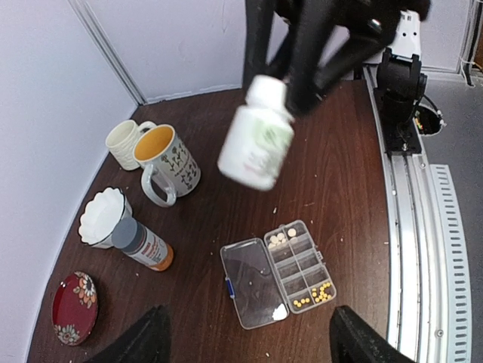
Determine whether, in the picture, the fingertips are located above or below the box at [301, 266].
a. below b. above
a. below
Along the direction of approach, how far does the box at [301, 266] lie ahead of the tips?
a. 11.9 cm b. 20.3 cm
b. 20.3 cm
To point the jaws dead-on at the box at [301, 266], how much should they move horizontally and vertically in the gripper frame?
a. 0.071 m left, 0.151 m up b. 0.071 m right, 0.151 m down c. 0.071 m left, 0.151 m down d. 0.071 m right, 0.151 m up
b. 0.071 m right, 0.151 m down
